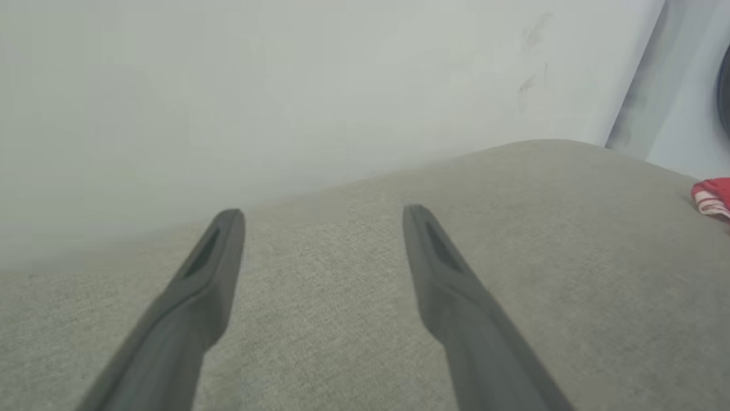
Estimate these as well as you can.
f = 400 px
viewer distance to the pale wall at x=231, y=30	0.38 metres.
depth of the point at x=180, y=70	0.37 metres.
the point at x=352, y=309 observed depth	0.21 metres.
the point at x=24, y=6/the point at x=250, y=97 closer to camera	The point at x=24, y=6.
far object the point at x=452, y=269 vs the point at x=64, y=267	The point at x=64, y=267.
